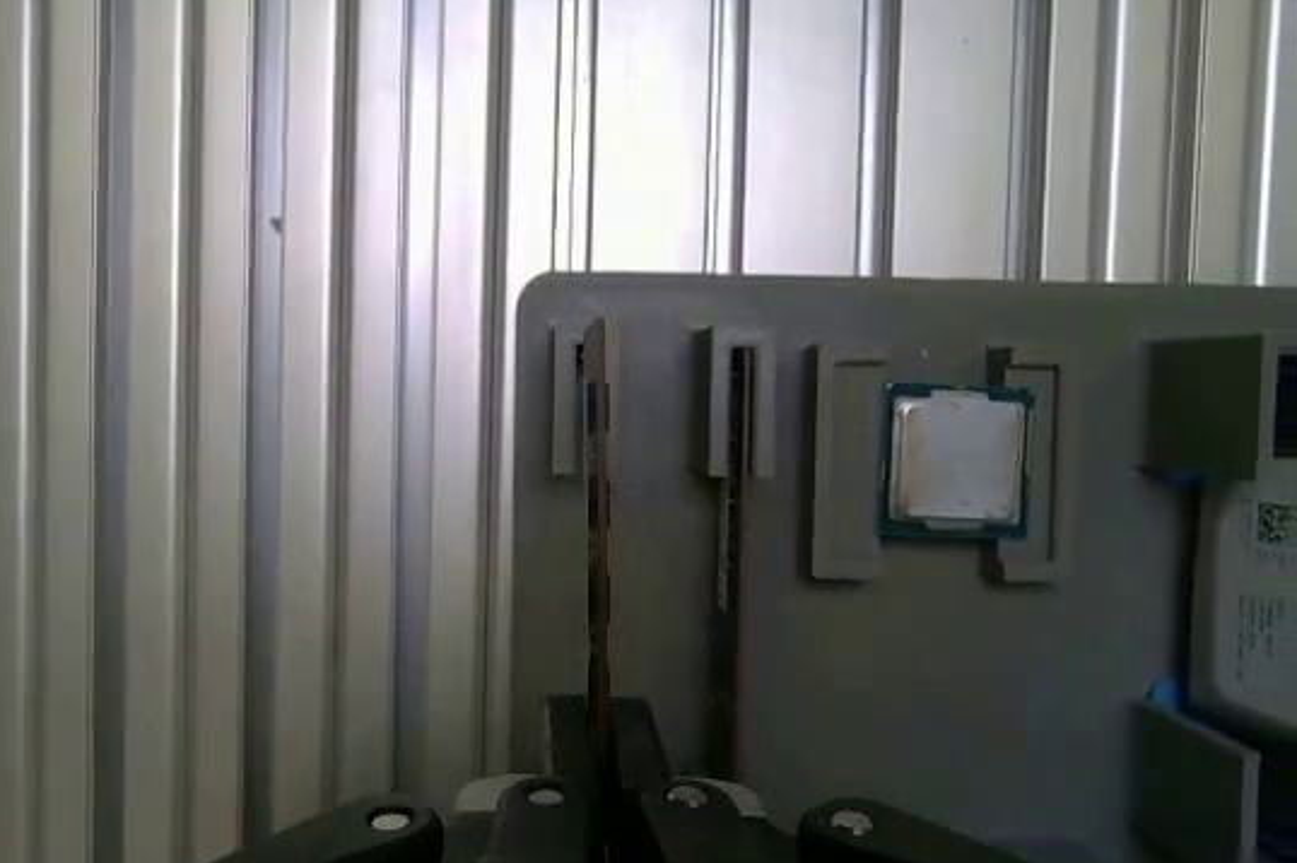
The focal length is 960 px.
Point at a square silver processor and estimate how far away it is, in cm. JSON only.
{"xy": [955, 439], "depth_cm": 22.8}
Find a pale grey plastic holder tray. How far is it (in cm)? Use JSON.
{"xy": [963, 685], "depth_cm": 24.3}
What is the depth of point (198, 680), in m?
0.250
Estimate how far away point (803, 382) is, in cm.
23.8
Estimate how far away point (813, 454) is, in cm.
23.2
